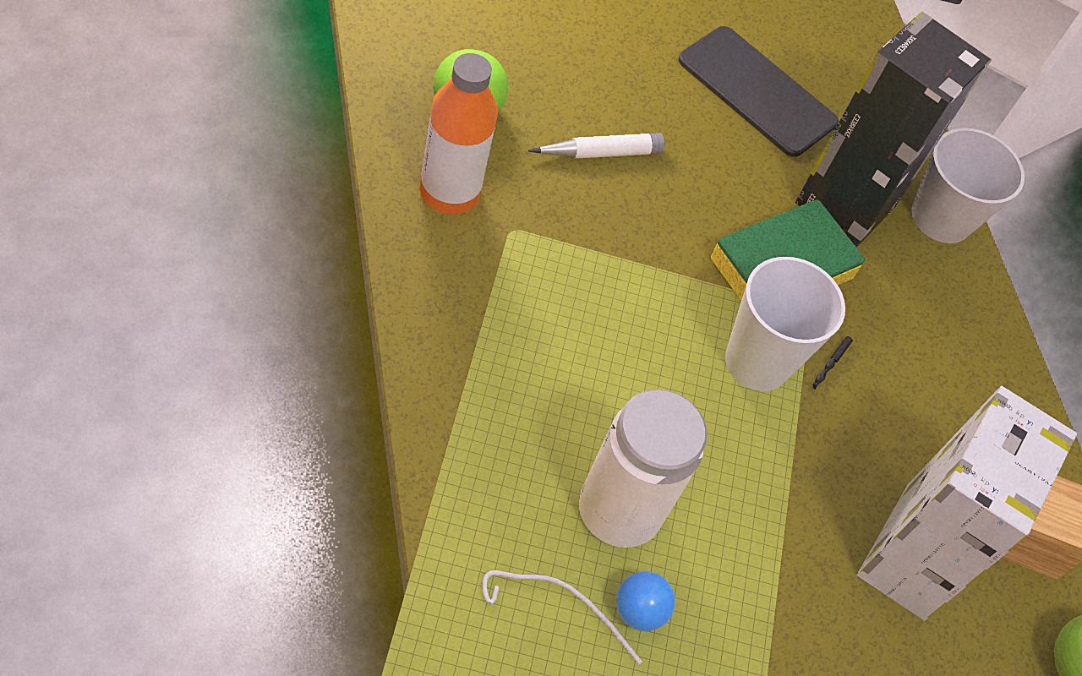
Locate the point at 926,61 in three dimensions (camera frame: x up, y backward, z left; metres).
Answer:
(0.220, -1.055, -0.306)

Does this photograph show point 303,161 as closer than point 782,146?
No

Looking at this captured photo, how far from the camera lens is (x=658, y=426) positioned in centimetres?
90.6

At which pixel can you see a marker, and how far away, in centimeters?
(606, 146), 119.2 centimeters

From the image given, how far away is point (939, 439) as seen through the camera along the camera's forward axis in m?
1.11

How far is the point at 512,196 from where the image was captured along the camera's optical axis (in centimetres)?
116.5

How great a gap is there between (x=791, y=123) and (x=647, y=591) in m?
0.52

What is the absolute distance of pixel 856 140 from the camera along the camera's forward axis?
3.681 ft

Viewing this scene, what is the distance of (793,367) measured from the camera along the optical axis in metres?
1.06

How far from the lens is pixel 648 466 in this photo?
35.19 inches

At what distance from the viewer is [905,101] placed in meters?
1.06

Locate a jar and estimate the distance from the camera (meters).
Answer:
(642, 467), 0.898 meters

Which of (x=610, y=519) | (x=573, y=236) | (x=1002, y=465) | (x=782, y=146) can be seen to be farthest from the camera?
(x=782, y=146)

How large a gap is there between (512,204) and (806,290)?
0.875 feet

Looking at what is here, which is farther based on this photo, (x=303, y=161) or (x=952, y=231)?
(x=303, y=161)

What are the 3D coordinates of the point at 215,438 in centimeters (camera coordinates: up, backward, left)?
(-12.9, -170.7, 41.8)

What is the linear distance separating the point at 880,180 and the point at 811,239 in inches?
3.04

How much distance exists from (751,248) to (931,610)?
0.34 m

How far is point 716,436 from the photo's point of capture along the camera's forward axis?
1071mm
